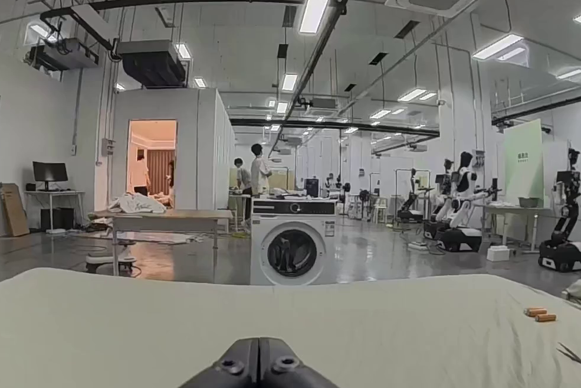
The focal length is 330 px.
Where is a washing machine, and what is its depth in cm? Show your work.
Position in the image: (292, 230)
Edges: (251, 240), (328, 242)
Span in the image = √((328 - 251)² + (242 - 240)²) = 77 px
True span ≈ 54.4 cm
Depth = focal length × true span / span in the image = 330 × 54.4 / 77 = 233.1 cm
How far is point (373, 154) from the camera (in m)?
8.333
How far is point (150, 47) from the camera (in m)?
5.557
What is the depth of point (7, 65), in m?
4.395
